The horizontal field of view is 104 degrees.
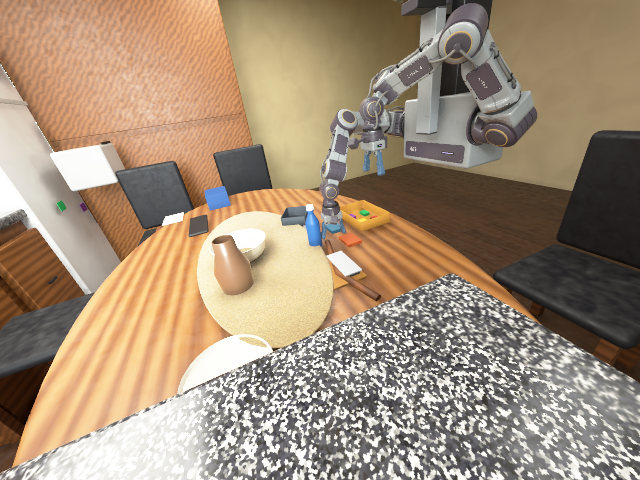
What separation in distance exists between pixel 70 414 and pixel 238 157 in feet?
7.358

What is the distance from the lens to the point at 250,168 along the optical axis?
249.9 centimetres

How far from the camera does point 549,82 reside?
2.818 meters

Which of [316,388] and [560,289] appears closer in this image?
[316,388]

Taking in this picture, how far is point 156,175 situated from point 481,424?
2636mm

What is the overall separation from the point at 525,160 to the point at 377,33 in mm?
2848

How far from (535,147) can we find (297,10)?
3544 millimetres

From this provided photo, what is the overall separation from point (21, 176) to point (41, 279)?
2.441ft

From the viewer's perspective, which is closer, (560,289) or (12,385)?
(560,289)

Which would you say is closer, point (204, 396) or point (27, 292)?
point (204, 396)

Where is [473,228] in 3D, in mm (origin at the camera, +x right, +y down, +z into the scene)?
(1515, -114, 2477)

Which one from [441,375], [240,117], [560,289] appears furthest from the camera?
[240,117]

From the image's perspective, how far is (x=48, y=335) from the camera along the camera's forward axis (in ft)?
4.012

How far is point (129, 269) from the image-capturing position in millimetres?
1027

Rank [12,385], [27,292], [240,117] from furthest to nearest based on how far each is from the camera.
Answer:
1. [240,117]
2. [27,292]
3. [12,385]

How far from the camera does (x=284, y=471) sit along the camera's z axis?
0.273 meters

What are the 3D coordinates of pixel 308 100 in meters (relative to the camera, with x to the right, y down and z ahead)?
(-0.176, -2.129, 3.829)

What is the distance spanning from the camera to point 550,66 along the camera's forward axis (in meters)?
2.770

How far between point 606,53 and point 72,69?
4797 millimetres

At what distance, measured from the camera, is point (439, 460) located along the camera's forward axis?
0.864ft

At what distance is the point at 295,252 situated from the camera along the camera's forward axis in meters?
0.943

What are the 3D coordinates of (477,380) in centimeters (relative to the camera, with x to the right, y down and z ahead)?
(20.6, 18.4, 32.9)

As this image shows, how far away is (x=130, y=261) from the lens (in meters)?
1.091
